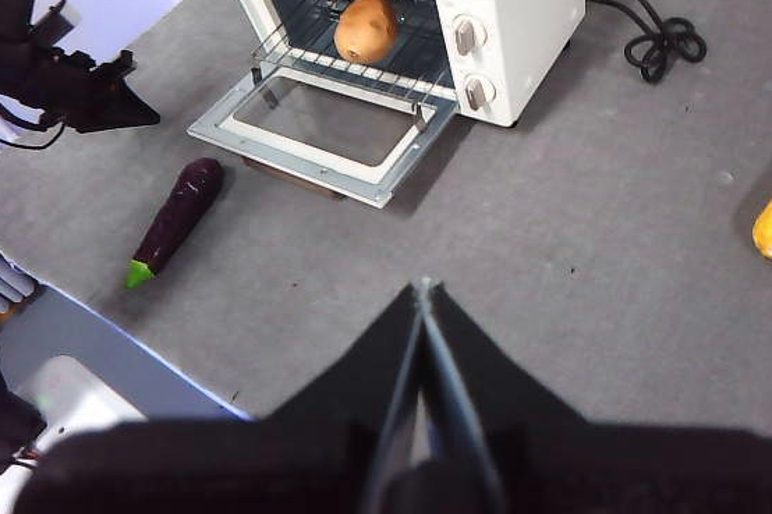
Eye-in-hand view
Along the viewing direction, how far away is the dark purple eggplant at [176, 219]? about 27.1 in
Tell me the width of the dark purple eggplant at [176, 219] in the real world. about 1.6 in
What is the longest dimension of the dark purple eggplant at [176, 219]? about 6.3 in
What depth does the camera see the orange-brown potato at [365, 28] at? about 26.3 in
